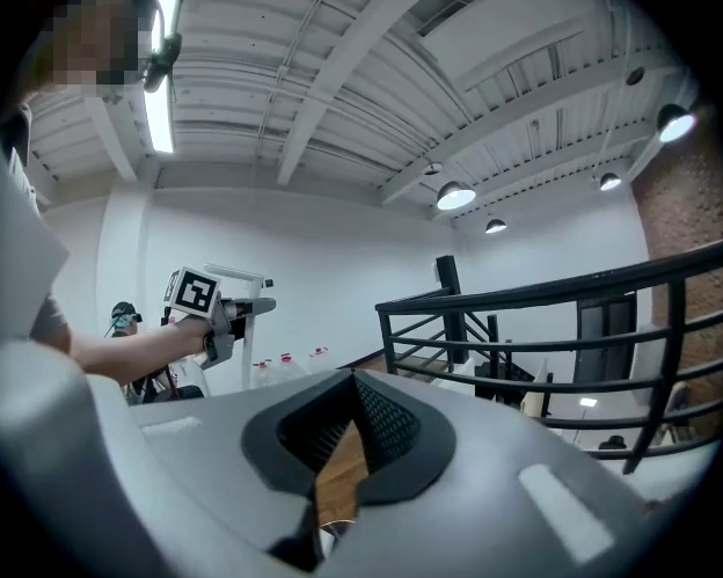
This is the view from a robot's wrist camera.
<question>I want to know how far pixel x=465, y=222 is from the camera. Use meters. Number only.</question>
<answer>4.910</answer>
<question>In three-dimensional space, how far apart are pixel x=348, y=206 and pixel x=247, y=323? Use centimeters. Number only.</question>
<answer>279.8</answer>
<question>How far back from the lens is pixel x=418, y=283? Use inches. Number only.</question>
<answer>141.8</answer>
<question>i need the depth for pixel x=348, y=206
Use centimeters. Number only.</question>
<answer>271.2</answer>
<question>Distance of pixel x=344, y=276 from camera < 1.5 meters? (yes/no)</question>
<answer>No.</answer>
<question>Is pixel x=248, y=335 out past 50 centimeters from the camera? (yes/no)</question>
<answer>No.</answer>
